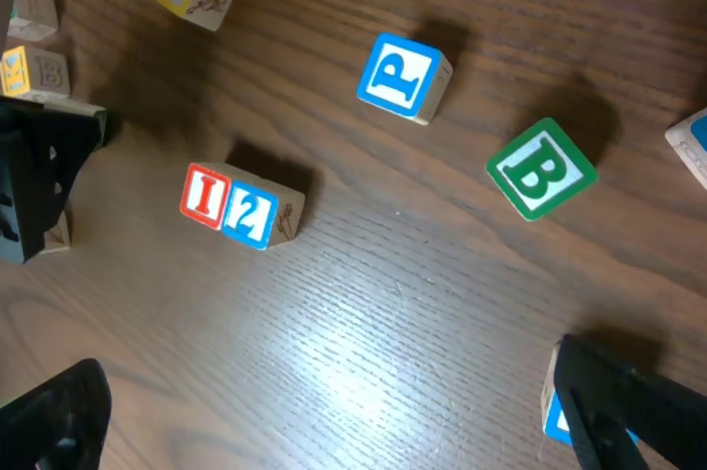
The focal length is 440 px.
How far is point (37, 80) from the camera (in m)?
0.296
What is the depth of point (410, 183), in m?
0.219
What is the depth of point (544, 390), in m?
0.202
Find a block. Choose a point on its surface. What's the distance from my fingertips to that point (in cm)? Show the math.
Where the fingertips would meet: at (318, 385), depth ≈ 9.5 cm
Block: at (541, 170), depth ≈ 16.7 cm
Ahead = object depth − fingertip depth = 16.7 − 9.5 = 7.2 cm
Right of the fingertips ≈ 8.5 cm
Down from the fingertips ≈ -5.5 cm
Distance = √(ahead² + right² + down²) = √(7.2² + 8.5² + (-5.5)²) = 12.4 cm
